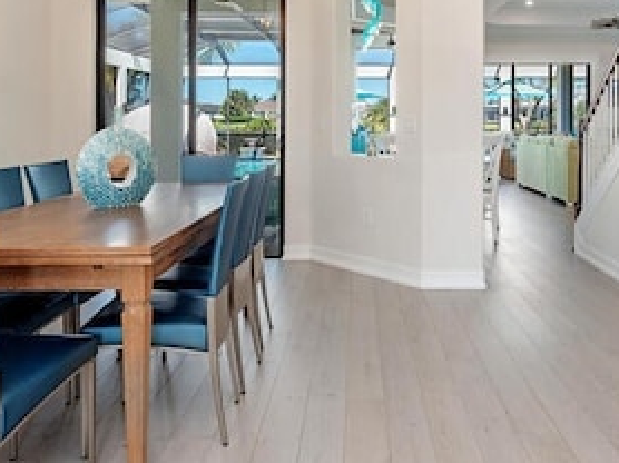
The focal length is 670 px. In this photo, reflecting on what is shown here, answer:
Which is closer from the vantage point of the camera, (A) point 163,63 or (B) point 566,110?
(A) point 163,63

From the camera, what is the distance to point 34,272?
2.20m

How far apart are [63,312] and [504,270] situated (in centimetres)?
329

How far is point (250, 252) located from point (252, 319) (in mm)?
348

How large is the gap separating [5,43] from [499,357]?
402cm

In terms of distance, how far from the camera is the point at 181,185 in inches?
160

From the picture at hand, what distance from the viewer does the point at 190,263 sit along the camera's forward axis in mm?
3548

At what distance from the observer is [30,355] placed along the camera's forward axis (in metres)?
2.18

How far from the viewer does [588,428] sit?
2.59m

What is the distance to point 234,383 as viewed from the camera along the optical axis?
2982 millimetres

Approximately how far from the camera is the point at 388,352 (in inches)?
136

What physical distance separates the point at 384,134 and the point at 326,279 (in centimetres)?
125

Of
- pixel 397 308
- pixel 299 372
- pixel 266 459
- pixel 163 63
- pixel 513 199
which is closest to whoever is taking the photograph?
pixel 266 459

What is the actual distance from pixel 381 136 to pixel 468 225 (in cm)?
114

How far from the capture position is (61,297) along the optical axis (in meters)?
3.10

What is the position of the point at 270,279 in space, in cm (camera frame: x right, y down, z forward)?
(-27, 32, 500)

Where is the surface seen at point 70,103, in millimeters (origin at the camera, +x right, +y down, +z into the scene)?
(-1992, -1098, 5673)

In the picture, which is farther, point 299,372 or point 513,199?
point 513,199

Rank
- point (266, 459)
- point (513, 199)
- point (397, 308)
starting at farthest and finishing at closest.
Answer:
1. point (513, 199)
2. point (397, 308)
3. point (266, 459)

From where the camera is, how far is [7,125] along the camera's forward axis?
16.4ft

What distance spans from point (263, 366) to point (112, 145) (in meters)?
1.25

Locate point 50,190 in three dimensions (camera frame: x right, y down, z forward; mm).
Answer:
(-1444, -255, 3887)

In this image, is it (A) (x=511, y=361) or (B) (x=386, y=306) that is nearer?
(A) (x=511, y=361)
